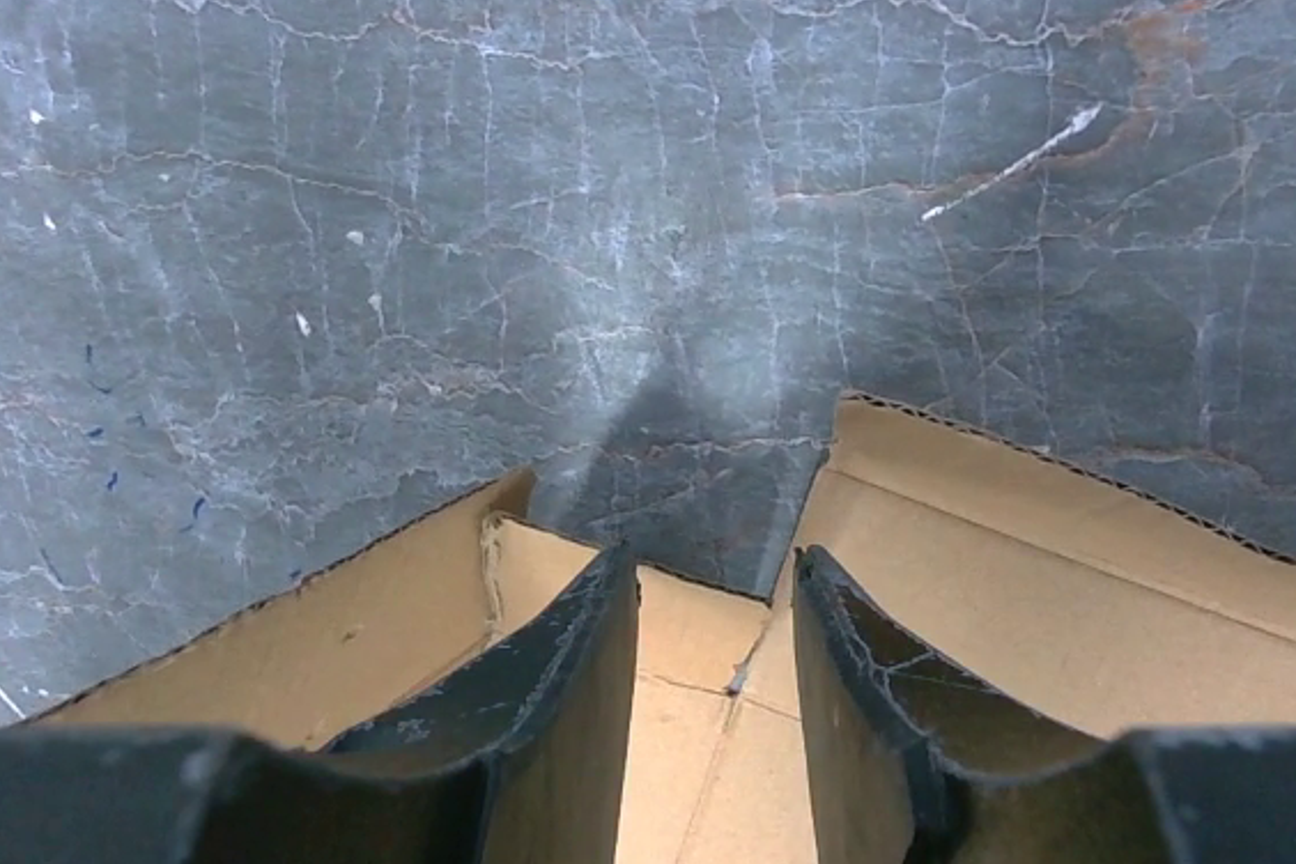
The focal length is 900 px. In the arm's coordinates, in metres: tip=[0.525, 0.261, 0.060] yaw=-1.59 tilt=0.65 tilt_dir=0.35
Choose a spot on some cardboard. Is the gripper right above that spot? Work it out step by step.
Cardboard: pixel (1099, 603)
Spot straight below the gripper: (766, 492)
Gap right in the picture ~ 0.067 m
Gap up in the picture ~ -0.016 m
Picture right, in the arm's axes = (cos(yaw), sin(yaw)) = (cos(-1.59), sin(-1.59)) = (-0.019, -1.000)
Picture up, in the arm's axes = (-sin(yaw), cos(yaw)) = (1.000, -0.019)
Move = gap right * picture right + gap up * picture up = 0.067 * (-0.019, -1.000) + (-0.016) * (1.000, -0.019) = (-0.017, -0.067) m
Goal = tip + move = (0.525, 0.261) + (-0.017, -0.067) = (0.508, 0.194) m
Distance to move = sqrt((-0.017)**2 + (-0.067)**2) = 0.069 m
Lined up (within 0.02 m)? 0.069 >= 0.02, so no
